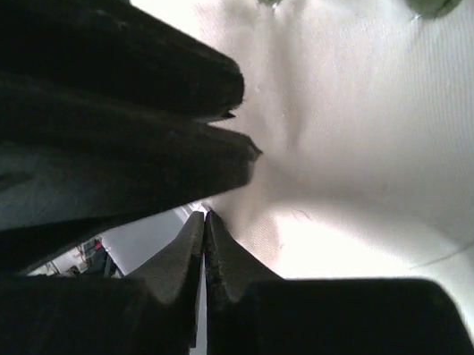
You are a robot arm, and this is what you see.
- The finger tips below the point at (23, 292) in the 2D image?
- No.
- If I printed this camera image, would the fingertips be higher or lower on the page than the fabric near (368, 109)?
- Lower.
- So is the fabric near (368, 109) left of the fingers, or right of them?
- Right.
